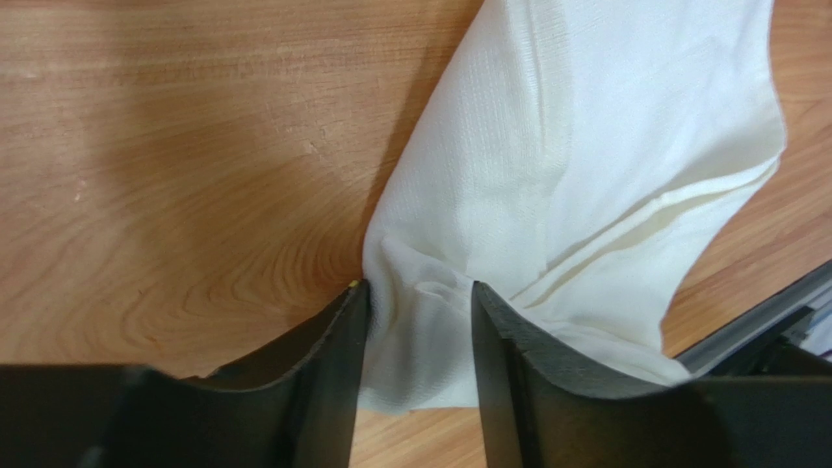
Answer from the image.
So if I just push forward from here, do I pass within 1.5 in of the cloth seen at [596, 143]? Answer: no
Along the tool's pointing axis, how far past the tip is the cloth seen at [596, 143]? Measure in inches. Answer: 2.8 in
